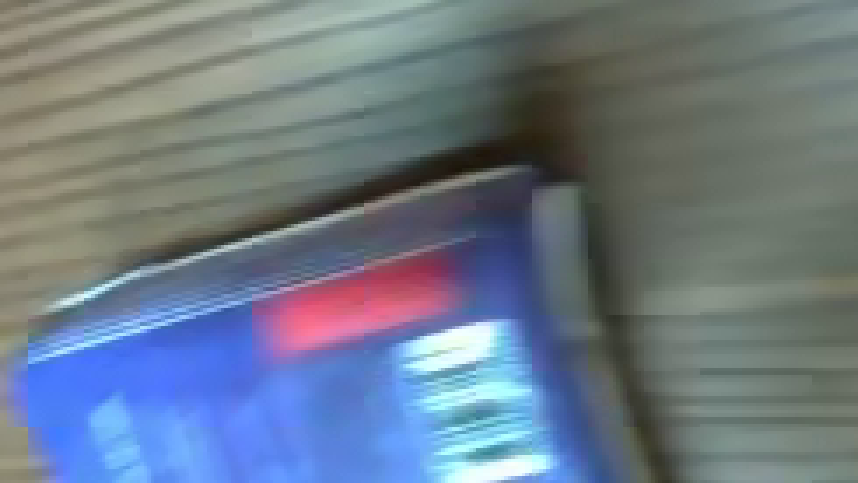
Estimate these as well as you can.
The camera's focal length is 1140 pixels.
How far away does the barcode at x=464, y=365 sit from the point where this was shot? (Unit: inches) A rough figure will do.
approx. 9 inches

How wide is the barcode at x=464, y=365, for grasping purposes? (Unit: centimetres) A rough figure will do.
approx. 2 centimetres

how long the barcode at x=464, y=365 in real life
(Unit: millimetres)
approx. 33 millimetres

